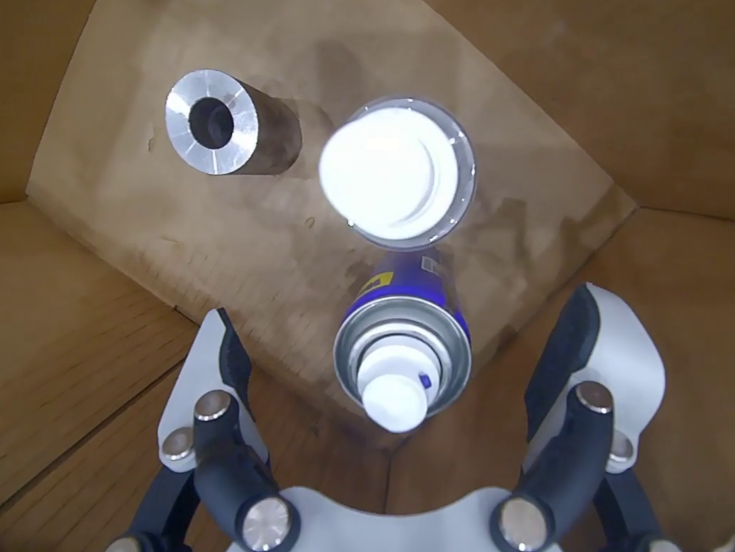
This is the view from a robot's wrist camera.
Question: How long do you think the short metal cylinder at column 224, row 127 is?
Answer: About 5.9 centimeters, I think.

